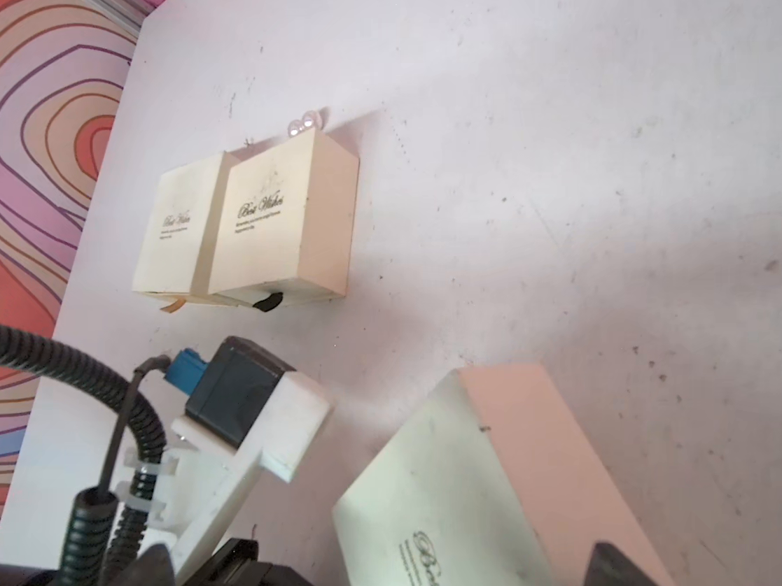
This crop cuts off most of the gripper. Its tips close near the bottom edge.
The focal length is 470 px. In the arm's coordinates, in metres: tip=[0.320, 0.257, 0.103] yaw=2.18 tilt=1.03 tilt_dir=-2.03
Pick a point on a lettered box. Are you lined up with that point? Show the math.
Lettered box: pixel (454, 574)
Spot straight below the gripper: (454, 560)
Error right in the image ≈ 0.000 m
Error up in the image ≈ -0.002 m
Image right, in the arm's axes = (cos(yaw), sin(yaw)) = (cos(2.18), sin(2.18)) = (-0.572, 0.820)
Image up, in the arm's axes = (-sin(yaw), cos(yaw)) = (-0.820, -0.572)
Move = error right × image right + error up × image up = 0.000 × (-0.572, 0.820) + (-0.002) × (-0.820, -0.572) = (0.002, 0.001) m
New position = tip + move = (0.320, 0.257) + (0.002, 0.001) = (0.322, 0.258) m
Length of the move = √(0.002² + 0.001²) = 0.002 m
Lined up (within 0.02 m)? 0.002 < 0.02, so yes
